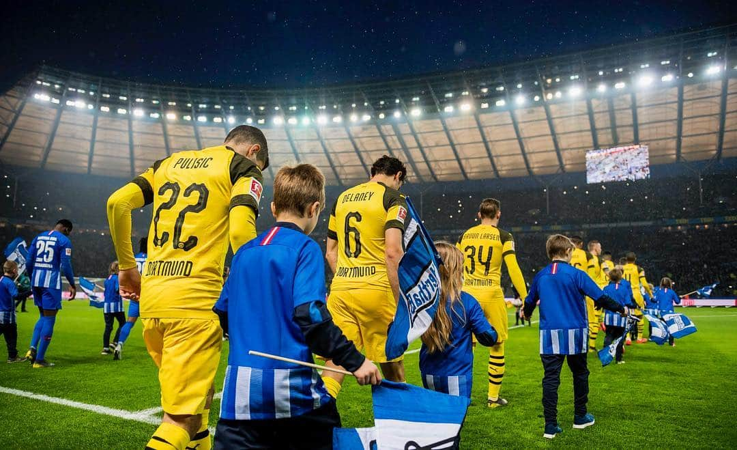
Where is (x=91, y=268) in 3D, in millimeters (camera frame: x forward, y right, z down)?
(36031, -19983, 3097)

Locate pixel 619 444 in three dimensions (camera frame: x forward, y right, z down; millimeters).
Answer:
(4238, 2131, 1856)

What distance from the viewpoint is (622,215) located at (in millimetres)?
34625

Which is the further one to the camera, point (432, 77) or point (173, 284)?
point (432, 77)

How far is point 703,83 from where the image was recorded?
82.1 feet

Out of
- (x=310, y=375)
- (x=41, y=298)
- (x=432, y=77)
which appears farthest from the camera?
(x=432, y=77)

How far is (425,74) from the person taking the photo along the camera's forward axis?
28297mm

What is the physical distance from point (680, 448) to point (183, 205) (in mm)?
4317

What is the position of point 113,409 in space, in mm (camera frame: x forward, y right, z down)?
(5109, -2604, 1882)

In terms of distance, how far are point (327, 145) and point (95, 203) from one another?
64.9ft

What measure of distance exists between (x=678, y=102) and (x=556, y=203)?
457 inches

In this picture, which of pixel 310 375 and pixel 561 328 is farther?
pixel 561 328

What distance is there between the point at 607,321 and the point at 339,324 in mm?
6431

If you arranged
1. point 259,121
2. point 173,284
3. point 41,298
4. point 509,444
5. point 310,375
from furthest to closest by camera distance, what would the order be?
point 259,121, point 41,298, point 509,444, point 173,284, point 310,375

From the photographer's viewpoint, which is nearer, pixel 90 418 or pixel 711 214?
pixel 90 418

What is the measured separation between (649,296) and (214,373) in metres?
14.0

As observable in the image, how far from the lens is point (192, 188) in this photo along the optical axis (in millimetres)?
2943

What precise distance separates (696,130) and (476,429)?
30.0m

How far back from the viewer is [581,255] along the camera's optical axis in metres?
10.3

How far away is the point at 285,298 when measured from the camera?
2.06m

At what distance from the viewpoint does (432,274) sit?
2631 mm

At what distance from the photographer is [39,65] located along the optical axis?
27.2 meters

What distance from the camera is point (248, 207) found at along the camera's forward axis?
8.77 feet
